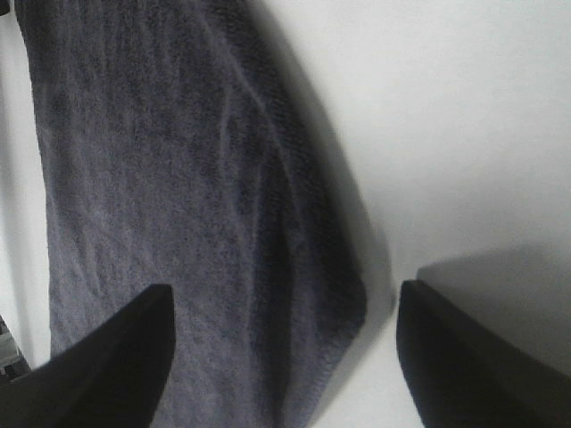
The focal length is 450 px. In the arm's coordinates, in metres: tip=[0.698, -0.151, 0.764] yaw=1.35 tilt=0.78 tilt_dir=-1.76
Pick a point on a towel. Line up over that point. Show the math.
Towel: at (185, 185)
Spot straight below the gripper: (352, 272)
Offset right in the picture ≈ -0.093 m
Offset up in the picture ≈ 0.004 m
Picture right, in the arm's axes = (cos(yaw), sin(yaw)) = (cos(1.35), sin(1.35)) = (0.219, 0.976)
Picture up, in the arm's axes = (-sin(yaw), cos(yaw)) = (-0.976, 0.219)
Move = offset right * picture right + offset up * picture up = -0.093 * (0.219, 0.976) + 0.004 * (-0.976, 0.219) = (-0.024, -0.090) m
Goal = tip + move = (0.698, -0.151) + (-0.024, -0.090) = (0.674, -0.241) m
Distance to move = sqrt((-0.024)^2 + (-0.090)^2) = 0.093 m
Lined up to begin with (within 0.02 m)? 0.093 >= 0.02, so no
